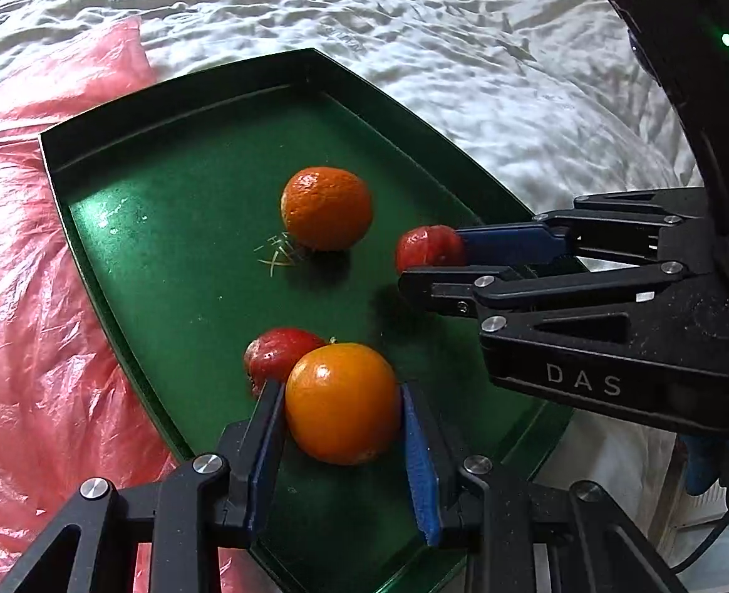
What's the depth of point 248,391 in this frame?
about 5.8 inches
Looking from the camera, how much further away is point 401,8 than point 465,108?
about 6.0 inches
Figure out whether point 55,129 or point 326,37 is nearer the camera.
point 55,129
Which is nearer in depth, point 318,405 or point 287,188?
point 318,405
